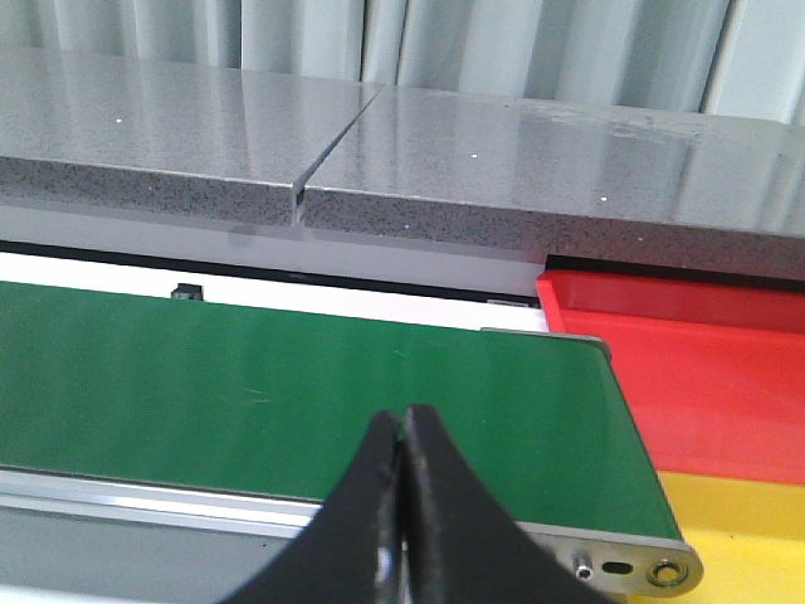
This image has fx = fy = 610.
Q: A crop window starts centred on the image; to bring it closer to the yellow tray at 745,525, should it slide right or left?
[a] right
[b] left
A: a
Q: Pulling the yellow tray at 745,525 to centre it in the picture: is the leading edge its right or left side?
[a] left
[b] right
A: a
Q: With the gripper at the image centre, which of its sides is more likely to bump the red tray at 708,357, right or left?
[a] right
[b] left
A: a
